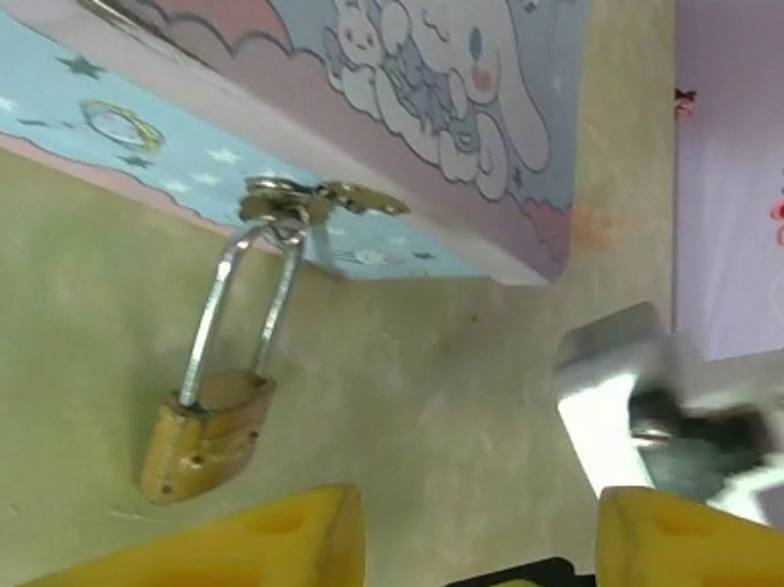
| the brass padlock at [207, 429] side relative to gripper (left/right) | left |
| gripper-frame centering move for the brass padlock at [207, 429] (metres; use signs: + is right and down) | -0.062, 0.053 |
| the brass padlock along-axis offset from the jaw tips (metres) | 0.062 |
